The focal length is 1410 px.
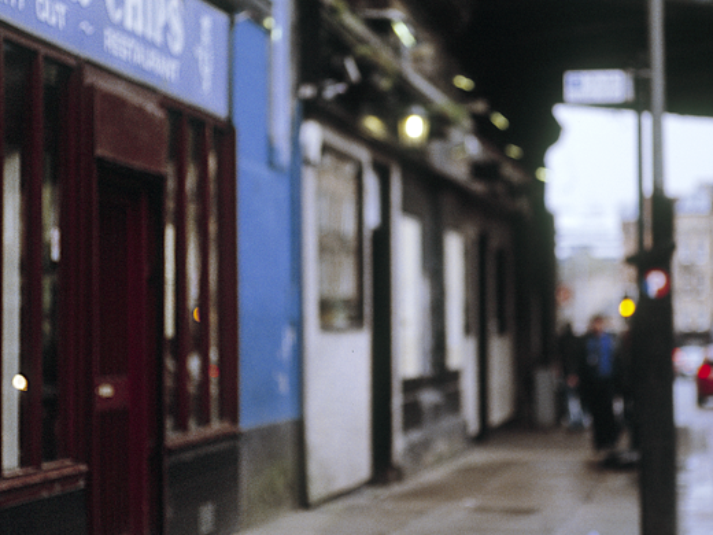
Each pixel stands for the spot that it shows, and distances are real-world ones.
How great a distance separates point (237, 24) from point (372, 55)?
2.72 m

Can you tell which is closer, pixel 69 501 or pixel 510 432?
pixel 69 501

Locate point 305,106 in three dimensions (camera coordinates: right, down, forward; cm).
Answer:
(-47, -147, 1287)

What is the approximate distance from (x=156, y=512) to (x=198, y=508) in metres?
0.70

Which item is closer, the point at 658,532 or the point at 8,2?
the point at 8,2

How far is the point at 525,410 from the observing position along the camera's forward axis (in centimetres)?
2788

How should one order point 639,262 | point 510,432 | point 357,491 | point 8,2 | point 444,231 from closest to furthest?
point 8,2 → point 639,262 → point 357,491 → point 444,231 → point 510,432

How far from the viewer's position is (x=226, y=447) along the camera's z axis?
35.1 feet

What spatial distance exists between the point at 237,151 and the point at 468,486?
5738mm

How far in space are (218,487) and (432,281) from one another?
836 cm

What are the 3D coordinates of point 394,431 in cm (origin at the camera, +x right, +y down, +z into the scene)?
(42, 181, 1567)

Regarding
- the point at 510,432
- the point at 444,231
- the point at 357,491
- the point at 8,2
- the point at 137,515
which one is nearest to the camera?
the point at 8,2

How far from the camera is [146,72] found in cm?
933

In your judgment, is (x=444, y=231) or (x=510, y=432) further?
(x=510, y=432)

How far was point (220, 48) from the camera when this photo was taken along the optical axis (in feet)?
35.4

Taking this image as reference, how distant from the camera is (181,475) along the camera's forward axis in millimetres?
9800

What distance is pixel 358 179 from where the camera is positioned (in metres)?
14.8

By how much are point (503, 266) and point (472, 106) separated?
704 cm

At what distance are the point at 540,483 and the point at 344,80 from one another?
5.22 meters

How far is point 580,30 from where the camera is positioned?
23.6m

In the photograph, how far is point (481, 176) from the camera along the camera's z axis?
2132 centimetres

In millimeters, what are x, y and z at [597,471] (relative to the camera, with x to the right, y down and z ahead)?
(2919, 2468, 17102)

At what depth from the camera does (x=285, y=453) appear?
40.2 ft
